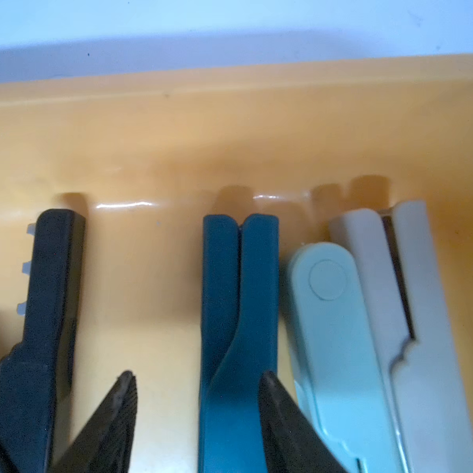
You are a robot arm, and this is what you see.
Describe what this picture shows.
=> A yellow-orange tray holds several long objects in black, dark teal, pale blue and light grey, with two dark gripper fingertips at the bottom edge.
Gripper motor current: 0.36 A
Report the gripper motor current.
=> The gripper motor current is 0.36 A.
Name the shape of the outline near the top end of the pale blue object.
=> A circle
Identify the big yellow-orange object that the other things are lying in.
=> It is a shallow tray or bin.
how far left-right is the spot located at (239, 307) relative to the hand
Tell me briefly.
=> Should be 1.7 cm right.
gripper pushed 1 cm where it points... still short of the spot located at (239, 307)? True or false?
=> true
